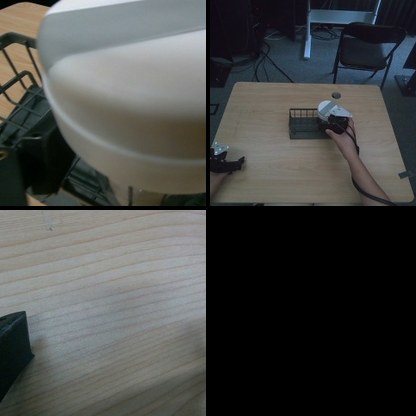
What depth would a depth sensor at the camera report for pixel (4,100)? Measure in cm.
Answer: 27.2
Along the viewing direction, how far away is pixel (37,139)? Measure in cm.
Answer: 6.7
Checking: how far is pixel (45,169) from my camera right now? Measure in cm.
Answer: 7.1
